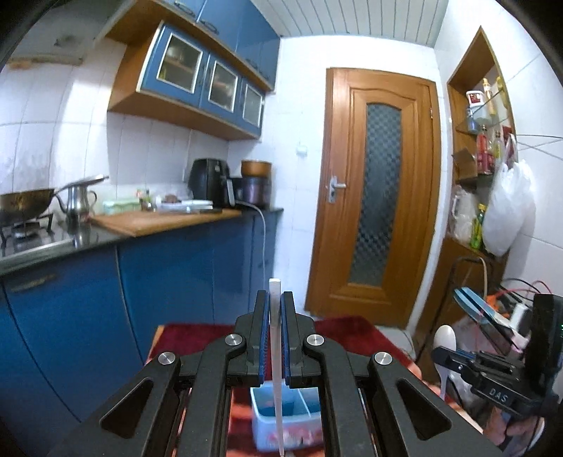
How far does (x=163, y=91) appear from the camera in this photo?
0.67 meters

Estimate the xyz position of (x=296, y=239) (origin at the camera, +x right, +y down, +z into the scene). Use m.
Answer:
(0.148, -0.008, 1.625)

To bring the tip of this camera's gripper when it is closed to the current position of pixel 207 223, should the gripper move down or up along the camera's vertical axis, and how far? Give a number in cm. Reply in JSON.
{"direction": "up", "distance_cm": 10.7}

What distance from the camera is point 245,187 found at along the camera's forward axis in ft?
4.61

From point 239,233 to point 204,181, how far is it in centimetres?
35.4

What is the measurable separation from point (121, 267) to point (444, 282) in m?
1.55

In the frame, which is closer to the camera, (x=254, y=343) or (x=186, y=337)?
(x=254, y=343)

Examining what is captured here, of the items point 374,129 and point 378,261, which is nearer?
point 374,129

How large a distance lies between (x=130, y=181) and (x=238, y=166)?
0.93m

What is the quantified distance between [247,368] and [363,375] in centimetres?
3.9

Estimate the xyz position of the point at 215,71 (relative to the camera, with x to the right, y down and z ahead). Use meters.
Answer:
(-0.342, -0.942, 0.903)

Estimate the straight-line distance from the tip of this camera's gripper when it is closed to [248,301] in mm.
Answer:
1314

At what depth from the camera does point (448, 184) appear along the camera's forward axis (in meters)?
1.09

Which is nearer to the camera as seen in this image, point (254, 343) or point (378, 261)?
point (254, 343)

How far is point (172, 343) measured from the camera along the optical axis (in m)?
0.40

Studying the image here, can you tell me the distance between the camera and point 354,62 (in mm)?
1165

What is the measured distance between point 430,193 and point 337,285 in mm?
942

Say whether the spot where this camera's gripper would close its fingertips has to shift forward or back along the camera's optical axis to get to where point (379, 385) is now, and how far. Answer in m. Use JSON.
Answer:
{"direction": "back", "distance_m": 0.080}

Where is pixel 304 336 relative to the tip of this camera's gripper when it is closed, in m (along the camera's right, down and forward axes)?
(0.011, 0.002, -0.052)

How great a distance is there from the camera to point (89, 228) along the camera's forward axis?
53.3 centimetres

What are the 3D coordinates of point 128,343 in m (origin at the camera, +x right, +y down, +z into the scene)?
(-0.493, 0.342, 0.541)

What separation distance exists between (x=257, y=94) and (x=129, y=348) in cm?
170.0

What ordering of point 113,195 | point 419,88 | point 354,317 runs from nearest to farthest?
point 354,317 < point 113,195 < point 419,88

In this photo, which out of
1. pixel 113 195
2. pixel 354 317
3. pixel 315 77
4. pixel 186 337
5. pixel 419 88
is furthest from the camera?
pixel 315 77

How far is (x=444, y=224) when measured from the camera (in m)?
1.15

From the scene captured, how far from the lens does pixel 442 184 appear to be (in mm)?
1138

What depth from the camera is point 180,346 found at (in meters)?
0.40
